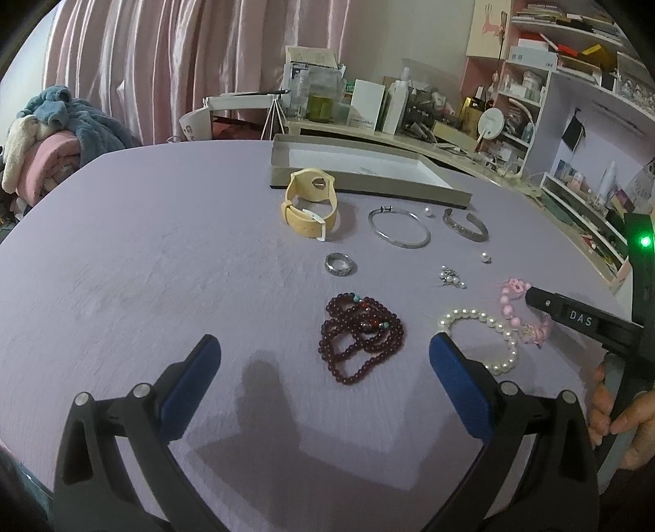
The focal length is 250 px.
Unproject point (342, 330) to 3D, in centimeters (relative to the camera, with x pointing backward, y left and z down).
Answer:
(-14.8, -0.9, 3.8)

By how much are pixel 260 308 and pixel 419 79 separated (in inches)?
51.66

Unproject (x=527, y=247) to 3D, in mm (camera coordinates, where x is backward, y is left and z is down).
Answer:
(-303, -316, -31)

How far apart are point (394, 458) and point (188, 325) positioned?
137 millimetres

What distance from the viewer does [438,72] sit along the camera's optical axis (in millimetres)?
902

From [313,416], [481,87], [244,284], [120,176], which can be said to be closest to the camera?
[313,416]

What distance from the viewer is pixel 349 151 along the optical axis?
1.445 ft

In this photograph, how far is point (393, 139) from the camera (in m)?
0.775

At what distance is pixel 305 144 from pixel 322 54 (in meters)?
0.661

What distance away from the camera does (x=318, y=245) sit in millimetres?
214

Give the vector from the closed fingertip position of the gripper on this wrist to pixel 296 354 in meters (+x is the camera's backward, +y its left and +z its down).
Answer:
(-0.004, 0.017, 0.014)

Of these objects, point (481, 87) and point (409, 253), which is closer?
point (409, 253)

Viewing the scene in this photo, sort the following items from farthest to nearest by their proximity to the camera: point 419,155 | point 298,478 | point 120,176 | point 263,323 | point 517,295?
point 419,155 → point 120,176 → point 517,295 → point 263,323 → point 298,478

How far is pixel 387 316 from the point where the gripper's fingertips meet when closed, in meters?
0.049

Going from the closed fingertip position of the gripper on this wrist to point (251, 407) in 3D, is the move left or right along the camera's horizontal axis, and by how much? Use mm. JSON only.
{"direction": "left", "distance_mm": 37}

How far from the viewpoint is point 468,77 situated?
0.926m

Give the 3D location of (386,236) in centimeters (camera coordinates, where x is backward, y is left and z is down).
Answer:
(-23.6, -5.7, -3.0)

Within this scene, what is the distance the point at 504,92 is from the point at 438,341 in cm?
130.1

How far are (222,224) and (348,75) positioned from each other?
1125mm

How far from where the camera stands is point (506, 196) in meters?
0.506

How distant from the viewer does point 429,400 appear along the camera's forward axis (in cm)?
12.1

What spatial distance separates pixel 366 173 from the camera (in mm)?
376

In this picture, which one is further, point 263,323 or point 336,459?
point 263,323

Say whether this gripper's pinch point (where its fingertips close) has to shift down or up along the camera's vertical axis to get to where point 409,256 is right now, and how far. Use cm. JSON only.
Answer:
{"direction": "up", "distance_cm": 4.5}

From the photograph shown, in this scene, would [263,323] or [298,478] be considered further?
[263,323]

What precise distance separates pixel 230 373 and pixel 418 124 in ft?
3.832

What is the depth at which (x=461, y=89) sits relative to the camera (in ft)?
3.207
